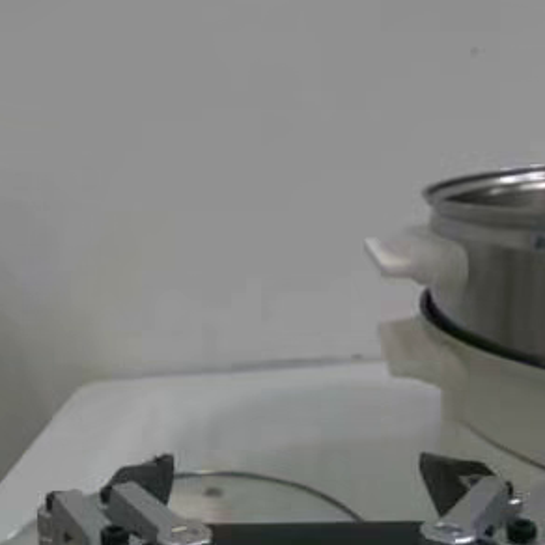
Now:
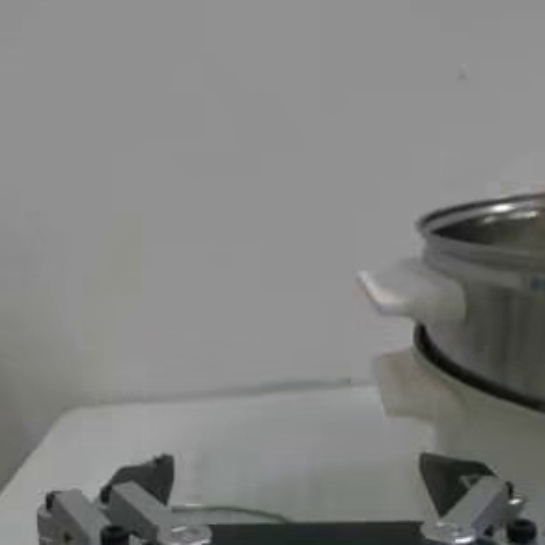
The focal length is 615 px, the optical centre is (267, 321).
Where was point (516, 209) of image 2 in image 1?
[524, 181]
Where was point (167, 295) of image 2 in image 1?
[180, 270]
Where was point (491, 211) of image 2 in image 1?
[499, 183]
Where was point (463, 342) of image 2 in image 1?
[467, 303]
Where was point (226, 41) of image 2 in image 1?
[240, 17]
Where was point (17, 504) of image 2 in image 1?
[36, 468]
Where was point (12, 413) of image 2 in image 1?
[29, 386]
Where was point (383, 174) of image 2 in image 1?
[395, 150]
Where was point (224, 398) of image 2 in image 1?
[237, 372]
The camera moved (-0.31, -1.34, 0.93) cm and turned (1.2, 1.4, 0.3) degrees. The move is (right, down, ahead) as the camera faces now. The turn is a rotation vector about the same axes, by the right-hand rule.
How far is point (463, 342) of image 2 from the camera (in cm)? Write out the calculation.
Match in image 1: (467, 303)
Lens distortion: small
Corrected for the turn = (467, 303) rotated by (-1.2, -1.4, -0.3) degrees = (450, 315)
Disparity in y = 315 - 342 = -27 px
Pixels from centre = 315 - 321 = -6 px
Depth = (focal length * move down - pixels from centre * move ahead) / disparity = (615 * (-1.34) - (-6) * 0.93) / (-27) = (-824.1 - (-5.58)) / (-27) = -818.52 / (-27) = 30.3 cm
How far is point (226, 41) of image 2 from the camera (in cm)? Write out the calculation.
Match in image 1: (240, 17)
Lens distortion: small
Corrected for the turn = (240, 17) rotated by (-1.2, -1.4, -0.3) degrees = (224, 33)
Disparity in y = 33 - 41 = -8 px, too small to triangulate
Depth by eye ~ 61.1 cm
